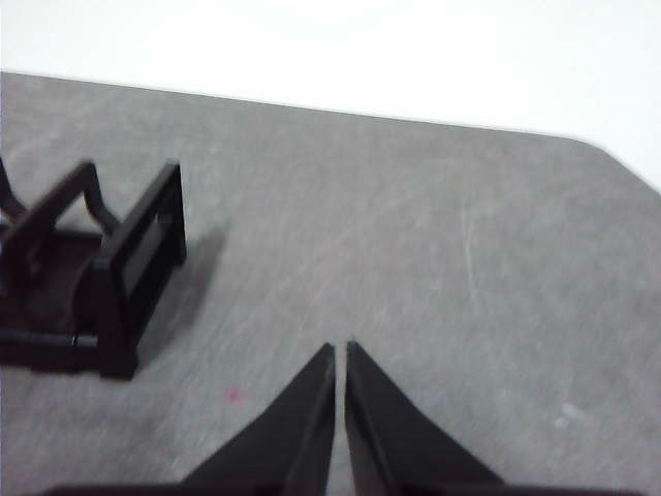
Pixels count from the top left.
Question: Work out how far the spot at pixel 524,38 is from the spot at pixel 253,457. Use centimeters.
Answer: 69.7 cm

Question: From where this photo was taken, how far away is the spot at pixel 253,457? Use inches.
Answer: 2.8 in

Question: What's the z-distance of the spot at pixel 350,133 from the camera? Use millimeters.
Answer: 613 mm

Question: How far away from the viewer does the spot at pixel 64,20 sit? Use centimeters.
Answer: 62.6 cm

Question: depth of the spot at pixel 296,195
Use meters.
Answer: 0.448 m

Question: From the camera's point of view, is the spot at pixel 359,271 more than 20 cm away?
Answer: Yep

